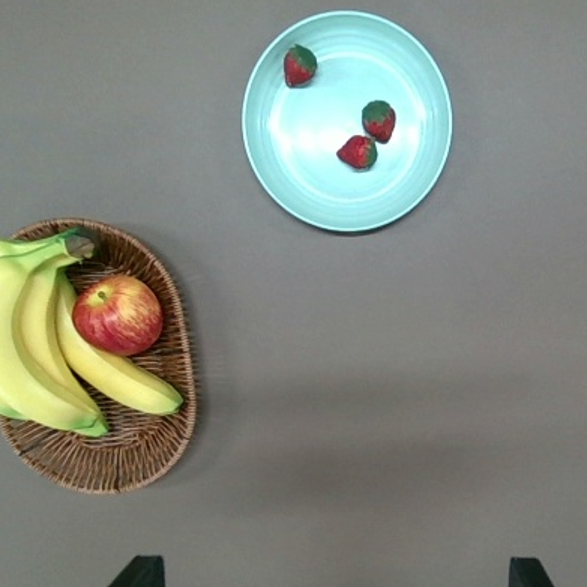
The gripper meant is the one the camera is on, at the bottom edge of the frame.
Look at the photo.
Move the jaws to point at the red-yellow apple: how far each way? (in centimeters) A rough figure will do. Format: JSON Use signs: + is right and down.
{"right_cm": -22, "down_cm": -6}
How much further along its pointing direction must the tool tip go to reach the level of the red-yellow apple? (in centimeters) A rough figure will do. Format: JSON
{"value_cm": 37}
